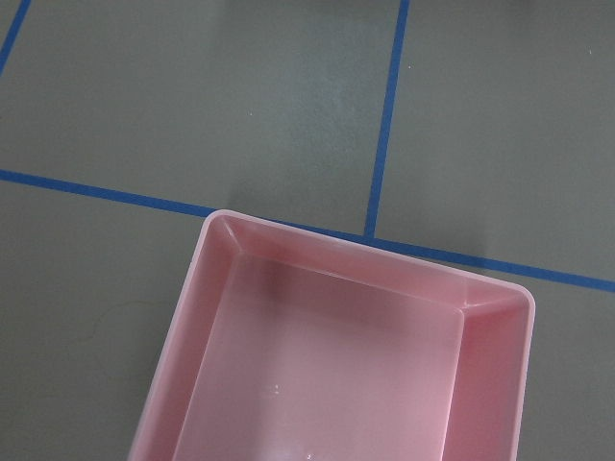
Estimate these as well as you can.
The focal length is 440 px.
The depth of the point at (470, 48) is 482 mm.
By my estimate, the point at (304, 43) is 474 mm from the camera.
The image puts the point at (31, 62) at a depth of 457 mm.
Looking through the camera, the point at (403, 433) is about 387 mm away.
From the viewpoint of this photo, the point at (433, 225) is 434 mm away.
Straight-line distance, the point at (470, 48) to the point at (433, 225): 205 mm.
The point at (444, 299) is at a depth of 400 mm.
